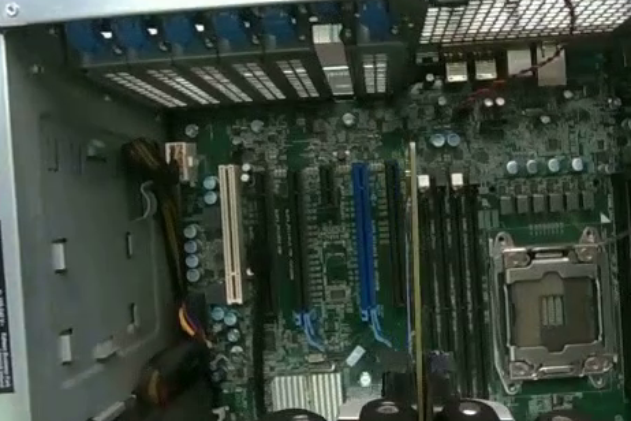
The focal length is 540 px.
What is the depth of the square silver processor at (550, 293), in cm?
34.1
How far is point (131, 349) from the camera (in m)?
0.283
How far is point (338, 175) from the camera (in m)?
0.345
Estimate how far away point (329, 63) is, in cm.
26.3
